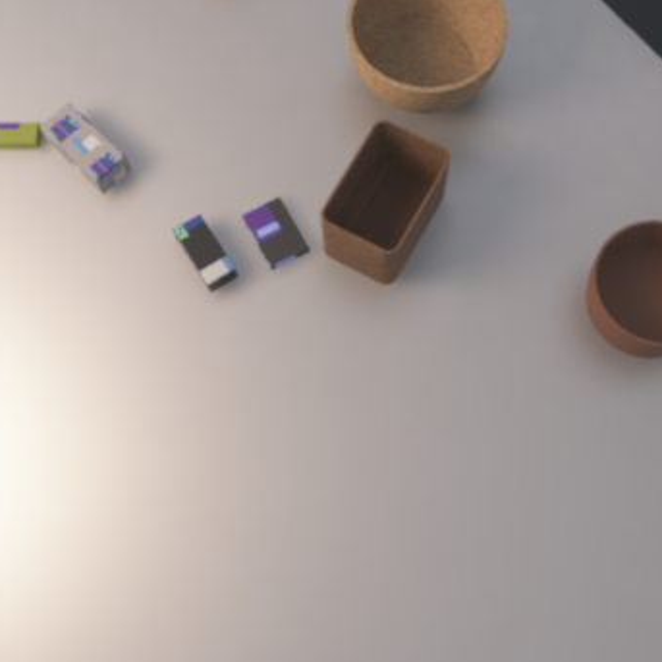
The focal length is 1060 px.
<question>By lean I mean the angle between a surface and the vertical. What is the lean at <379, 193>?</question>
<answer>approx. 90°</answer>
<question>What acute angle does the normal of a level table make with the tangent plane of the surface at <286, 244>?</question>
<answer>approx. 89°</answer>
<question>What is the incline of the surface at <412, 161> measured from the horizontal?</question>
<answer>approx. 89°</answer>
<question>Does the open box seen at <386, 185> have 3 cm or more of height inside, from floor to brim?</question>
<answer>yes</answer>
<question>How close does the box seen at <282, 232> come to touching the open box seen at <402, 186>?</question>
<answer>approx. 1 cm</answer>
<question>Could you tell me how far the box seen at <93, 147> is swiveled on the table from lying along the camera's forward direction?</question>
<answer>approx. 41°</answer>
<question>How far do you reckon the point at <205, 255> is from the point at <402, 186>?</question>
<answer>approx. 18 cm</answer>
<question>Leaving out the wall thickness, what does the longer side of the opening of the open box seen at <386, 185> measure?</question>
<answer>approx. 10 cm</answer>
